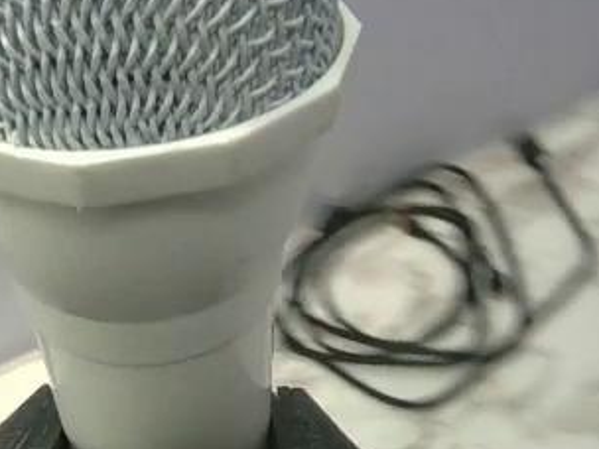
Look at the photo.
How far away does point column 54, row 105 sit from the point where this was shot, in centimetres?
Relative to the camera, point column 54, row 105 sits at a depth of 7.4 cm.
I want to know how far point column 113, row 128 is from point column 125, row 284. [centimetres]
Going straight from point column 113, row 128 to point column 125, row 284 covers 1.9 cm.
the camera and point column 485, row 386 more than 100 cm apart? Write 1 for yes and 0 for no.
0
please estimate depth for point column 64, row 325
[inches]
Looking through the camera, point column 64, row 325 is about 3.7 in away.
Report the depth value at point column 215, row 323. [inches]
The distance from the camera to point column 215, row 323 is 3.9 in.
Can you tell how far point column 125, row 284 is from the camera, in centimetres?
Point column 125, row 284 lies at roughly 8.5 cm from the camera.
